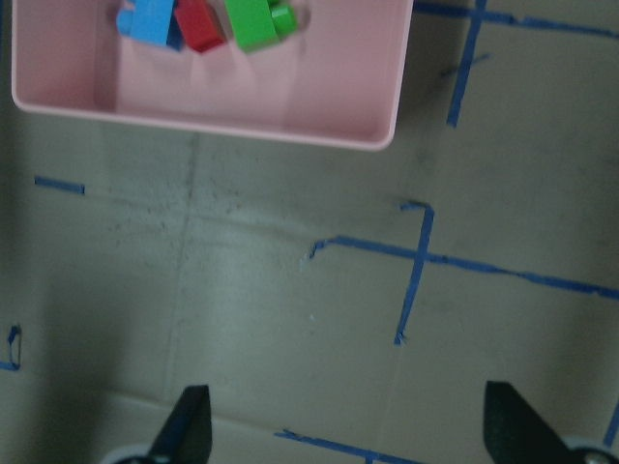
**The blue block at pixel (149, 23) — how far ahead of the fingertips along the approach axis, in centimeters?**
about 28.4 centimeters

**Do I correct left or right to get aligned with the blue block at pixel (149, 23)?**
left

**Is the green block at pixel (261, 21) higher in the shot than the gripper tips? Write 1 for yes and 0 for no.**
1

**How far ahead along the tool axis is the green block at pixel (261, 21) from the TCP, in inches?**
about 10.7 inches

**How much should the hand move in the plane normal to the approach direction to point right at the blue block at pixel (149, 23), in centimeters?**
16.4 centimeters left / 22.2 centimeters up

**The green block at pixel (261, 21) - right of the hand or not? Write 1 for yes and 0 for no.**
0

